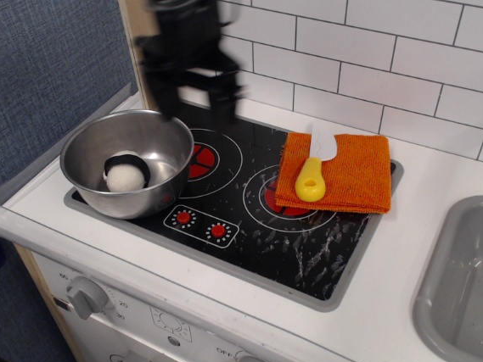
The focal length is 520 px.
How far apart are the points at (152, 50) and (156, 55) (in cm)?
0.6
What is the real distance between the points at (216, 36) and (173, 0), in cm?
5.5
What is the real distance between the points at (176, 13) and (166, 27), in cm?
2.1
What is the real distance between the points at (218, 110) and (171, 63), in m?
0.051
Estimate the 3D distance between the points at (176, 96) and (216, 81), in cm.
7.5
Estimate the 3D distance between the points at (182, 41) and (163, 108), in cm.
8.4
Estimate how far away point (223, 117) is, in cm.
40.6
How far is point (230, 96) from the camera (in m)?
0.396
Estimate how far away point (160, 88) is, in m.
0.433
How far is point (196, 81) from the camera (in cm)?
40.7
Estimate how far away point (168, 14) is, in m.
0.357
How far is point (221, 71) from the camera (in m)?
0.381
